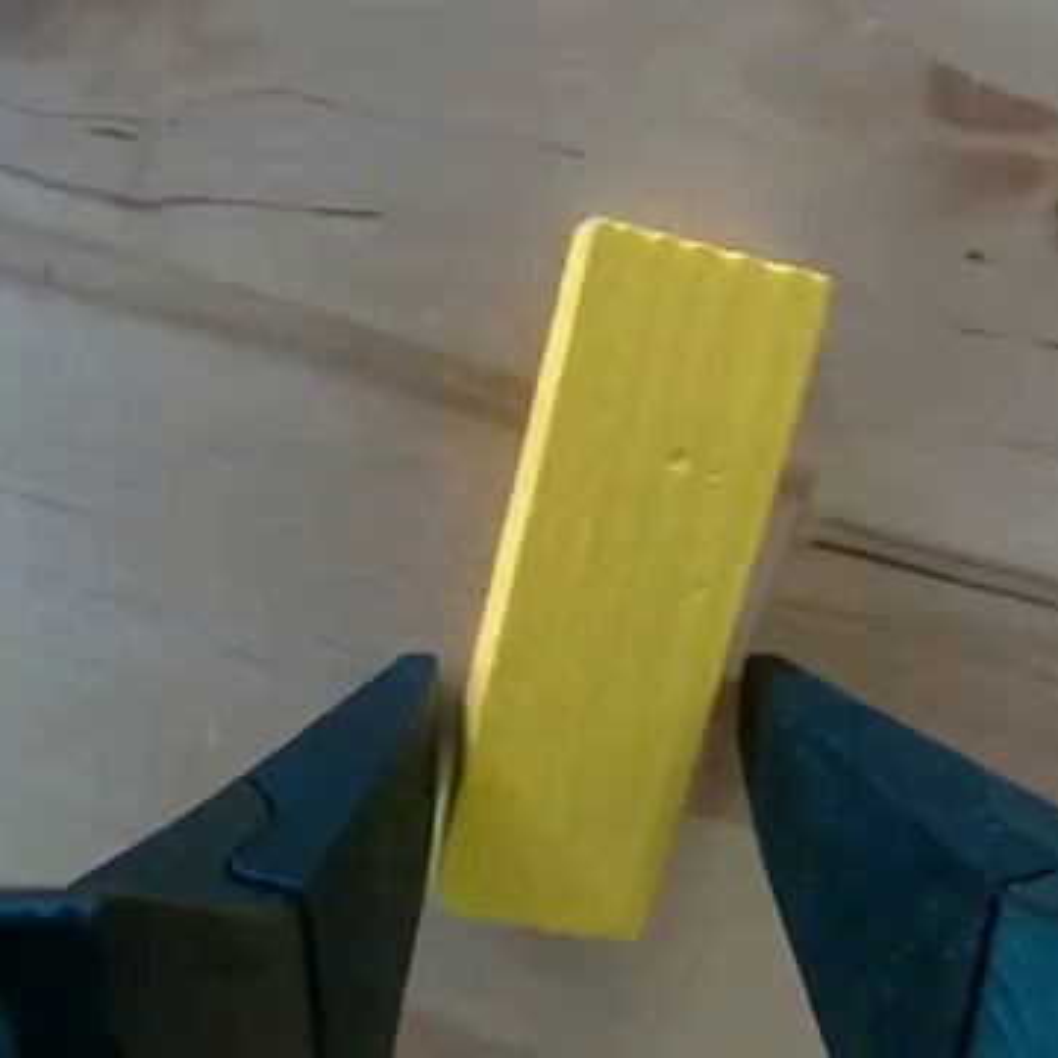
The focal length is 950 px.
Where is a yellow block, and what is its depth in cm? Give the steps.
Position in the image: (645, 559)
Edges: (536, 928), (707, 244)
Apparent span = √((707 - 536)² + (928 - 244)²) = 705 px
Actual span ≈ 7.3 cm
Depth = focal length × actual span / apparent span = 950 × 7.3 / 705 = 9.8 cm
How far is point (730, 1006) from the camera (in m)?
0.121
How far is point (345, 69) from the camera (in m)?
0.093
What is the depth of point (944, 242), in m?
0.101
